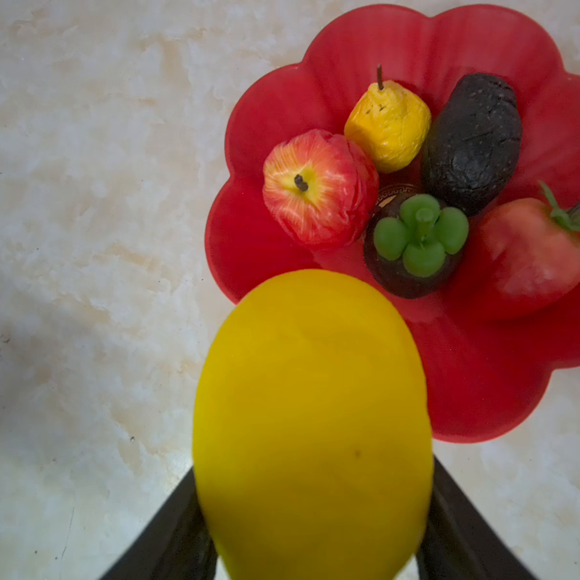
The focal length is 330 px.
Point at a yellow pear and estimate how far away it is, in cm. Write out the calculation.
Pixel: (389, 125)
Opposite edges: (358, 102), (419, 150)
Apparent size = sqrt((419 - 358)^2 + (150 - 102)^2) = 78 px
True size ≈ 4.9 cm
Distance from the camera = focal length * true size / apparent size = 330 * 4.9 / 78 = 20.7 cm
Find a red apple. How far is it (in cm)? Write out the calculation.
Pixel: (318, 189)
Opposite edges: (278, 145), (362, 229)
Apparent size = sqrt((362 - 278)^2 + (229 - 145)^2) = 119 px
True size ≈ 6.6 cm
Distance from the camera = focal length * true size / apparent size = 330 * 6.6 / 119 = 18.3 cm
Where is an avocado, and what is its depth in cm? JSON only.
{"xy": [471, 140], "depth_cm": 18.9}
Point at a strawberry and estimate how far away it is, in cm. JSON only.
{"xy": [532, 261], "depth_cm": 16.8}
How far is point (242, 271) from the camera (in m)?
0.208
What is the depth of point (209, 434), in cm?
7.4
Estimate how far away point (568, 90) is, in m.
0.192
